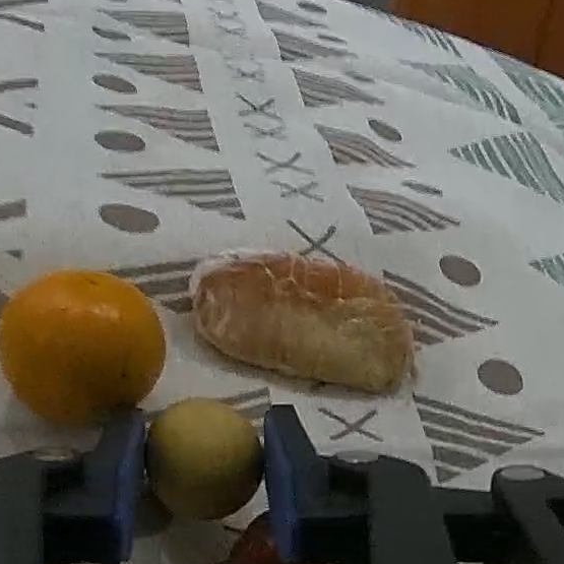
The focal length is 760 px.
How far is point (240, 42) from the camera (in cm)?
36.6
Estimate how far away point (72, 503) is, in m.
0.097
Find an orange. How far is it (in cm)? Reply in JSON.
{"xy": [81, 347], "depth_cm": 16.0}
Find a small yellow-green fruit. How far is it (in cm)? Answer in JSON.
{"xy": [201, 457], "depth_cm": 13.1}
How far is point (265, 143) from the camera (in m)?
0.296
